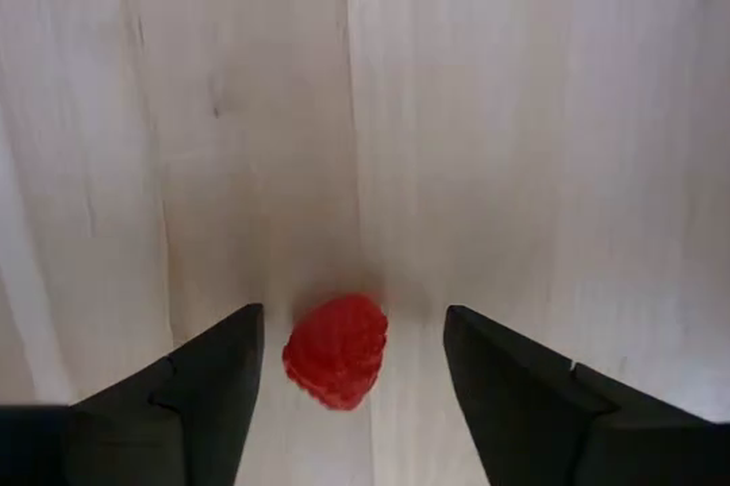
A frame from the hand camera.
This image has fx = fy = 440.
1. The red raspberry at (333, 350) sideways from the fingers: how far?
Left 7 millimetres.
